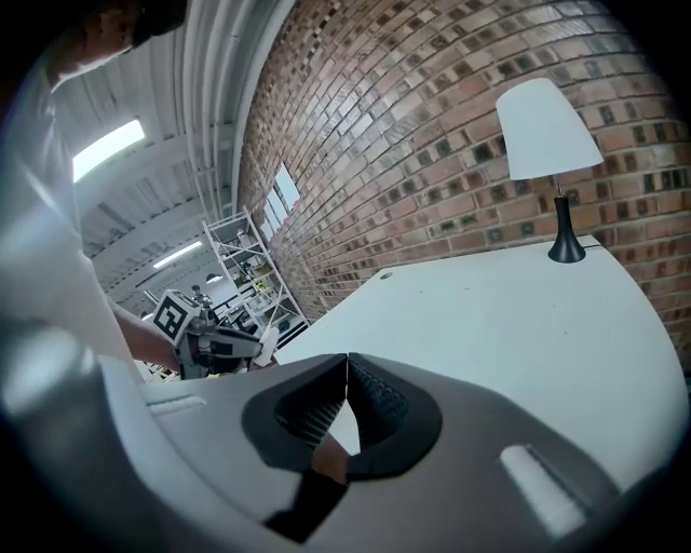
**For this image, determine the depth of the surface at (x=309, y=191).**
90.9 centimeters

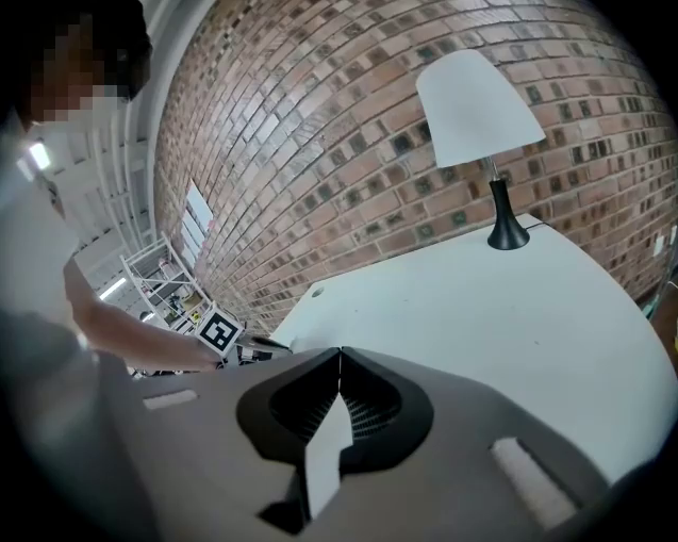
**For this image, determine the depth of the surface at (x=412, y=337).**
23.4 centimeters

